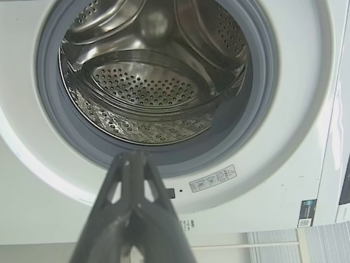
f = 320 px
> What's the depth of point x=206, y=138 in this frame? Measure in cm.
54.9 cm
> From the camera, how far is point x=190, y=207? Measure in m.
0.580 m
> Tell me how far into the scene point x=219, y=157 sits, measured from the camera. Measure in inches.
21.2 in
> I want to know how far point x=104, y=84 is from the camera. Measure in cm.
86.9 cm
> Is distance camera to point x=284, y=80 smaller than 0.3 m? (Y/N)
N
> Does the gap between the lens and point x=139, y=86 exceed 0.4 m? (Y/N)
Y
